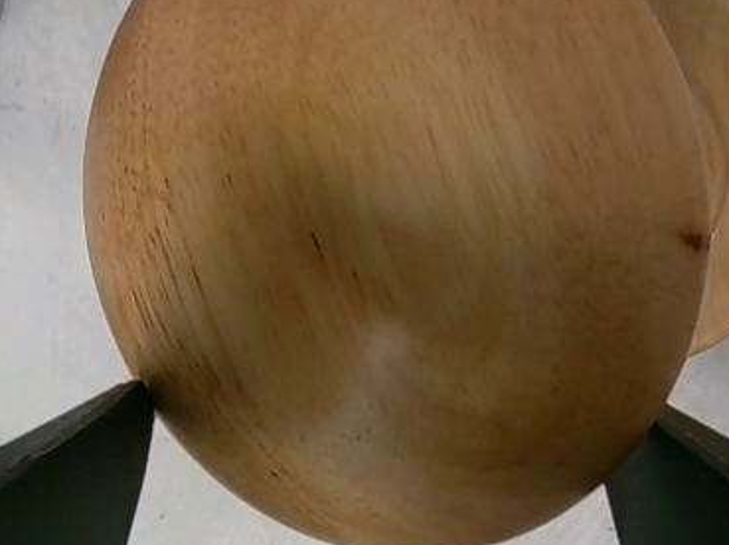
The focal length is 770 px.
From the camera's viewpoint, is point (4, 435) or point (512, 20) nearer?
point (512, 20)

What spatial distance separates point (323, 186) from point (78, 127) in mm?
388

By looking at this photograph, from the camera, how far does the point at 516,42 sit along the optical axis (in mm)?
104

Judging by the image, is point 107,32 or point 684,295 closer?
point 684,295

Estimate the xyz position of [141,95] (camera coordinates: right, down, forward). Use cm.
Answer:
(-3.4, -2.7, 12.0)

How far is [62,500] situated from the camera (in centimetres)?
10.9

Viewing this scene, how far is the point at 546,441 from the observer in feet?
0.376

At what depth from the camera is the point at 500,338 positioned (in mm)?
110

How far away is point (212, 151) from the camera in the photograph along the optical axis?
115mm

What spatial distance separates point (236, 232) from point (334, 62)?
29 mm

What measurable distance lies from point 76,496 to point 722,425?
27.6cm

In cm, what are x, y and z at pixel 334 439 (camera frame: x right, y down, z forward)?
(-0.5, 2.6, 12.0)

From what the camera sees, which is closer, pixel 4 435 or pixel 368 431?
pixel 368 431

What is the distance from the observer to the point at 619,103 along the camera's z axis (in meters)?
0.104

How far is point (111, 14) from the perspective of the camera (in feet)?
1.418

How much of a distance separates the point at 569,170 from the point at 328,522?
71 mm

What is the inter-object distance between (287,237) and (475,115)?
0.106 feet

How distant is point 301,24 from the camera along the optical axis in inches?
4.33

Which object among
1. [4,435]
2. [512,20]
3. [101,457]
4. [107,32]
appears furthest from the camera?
[4,435]

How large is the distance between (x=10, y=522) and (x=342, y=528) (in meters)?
0.055

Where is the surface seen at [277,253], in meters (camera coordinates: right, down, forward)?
(-0.013, -0.003, 0.116)

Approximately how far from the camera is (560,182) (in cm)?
10.5

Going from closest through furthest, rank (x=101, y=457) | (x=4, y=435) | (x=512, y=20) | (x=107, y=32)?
(x=512, y=20) < (x=101, y=457) < (x=107, y=32) < (x=4, y=435)
